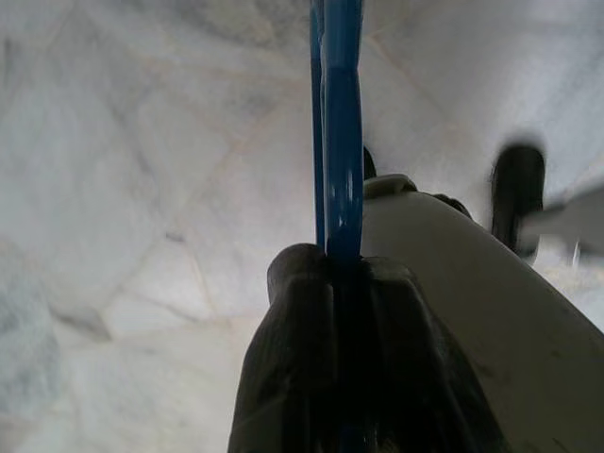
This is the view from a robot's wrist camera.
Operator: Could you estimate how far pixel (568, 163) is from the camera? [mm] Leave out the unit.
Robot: 560
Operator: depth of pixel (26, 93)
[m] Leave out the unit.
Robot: 0.607
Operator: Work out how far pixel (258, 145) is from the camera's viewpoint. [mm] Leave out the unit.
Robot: 583
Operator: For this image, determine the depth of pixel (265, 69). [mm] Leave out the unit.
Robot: 558
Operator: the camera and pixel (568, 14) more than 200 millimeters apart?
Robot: yes
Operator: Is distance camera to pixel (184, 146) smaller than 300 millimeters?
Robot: no
